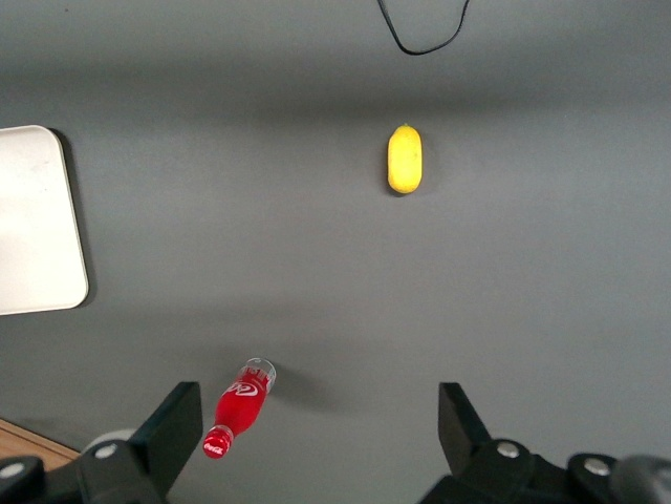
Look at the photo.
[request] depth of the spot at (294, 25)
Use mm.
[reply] ~534 mm
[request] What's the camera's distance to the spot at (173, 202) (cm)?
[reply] ~57.6 cm
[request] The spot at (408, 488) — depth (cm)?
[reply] ~64.0 cm
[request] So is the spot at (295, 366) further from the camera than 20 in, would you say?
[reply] yes
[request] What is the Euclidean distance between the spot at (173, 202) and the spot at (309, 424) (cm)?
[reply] ~37.7 cm
